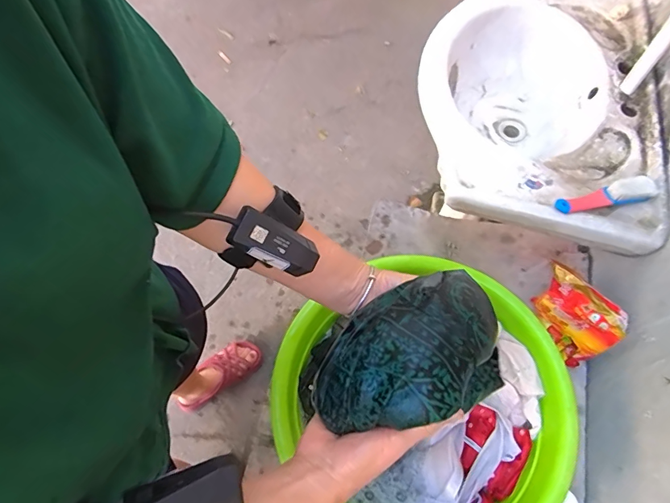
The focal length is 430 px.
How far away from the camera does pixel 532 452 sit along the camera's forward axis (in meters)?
0.605

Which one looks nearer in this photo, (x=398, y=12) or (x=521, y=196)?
(x=521, y=196)

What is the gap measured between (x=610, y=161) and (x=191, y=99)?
67.6cm

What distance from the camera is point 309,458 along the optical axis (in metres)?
0.348

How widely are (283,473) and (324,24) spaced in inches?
84.74

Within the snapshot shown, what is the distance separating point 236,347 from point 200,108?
1.075 m

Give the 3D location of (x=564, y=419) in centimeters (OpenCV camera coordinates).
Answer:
(31.9, 23.4, 59.1)

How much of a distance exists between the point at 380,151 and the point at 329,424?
4.738 ft

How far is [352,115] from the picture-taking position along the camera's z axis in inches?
72.00

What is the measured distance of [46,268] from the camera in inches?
8.16

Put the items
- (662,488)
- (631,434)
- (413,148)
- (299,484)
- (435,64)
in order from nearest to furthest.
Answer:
(299,484) → (662,488) → (631,434) → (435,64) → (413,148)

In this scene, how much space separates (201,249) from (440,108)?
3.384 ft

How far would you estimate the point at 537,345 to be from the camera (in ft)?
2.106

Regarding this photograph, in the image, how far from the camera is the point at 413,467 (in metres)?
0.634

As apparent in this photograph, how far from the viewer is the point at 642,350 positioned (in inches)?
24.79

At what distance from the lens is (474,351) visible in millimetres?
353

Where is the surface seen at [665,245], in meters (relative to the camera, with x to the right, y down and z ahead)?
(0.494, -0.009, 0.632)

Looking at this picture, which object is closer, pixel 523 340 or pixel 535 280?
pixel 523 340

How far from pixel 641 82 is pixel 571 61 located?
0.479 feet

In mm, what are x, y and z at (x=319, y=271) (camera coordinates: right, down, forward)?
(-15, 19, 405)

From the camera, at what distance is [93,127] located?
0.227 m

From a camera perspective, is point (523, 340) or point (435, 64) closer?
point (523, 340)

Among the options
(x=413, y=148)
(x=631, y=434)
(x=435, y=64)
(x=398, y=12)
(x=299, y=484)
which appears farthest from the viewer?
(x=398, y=12)
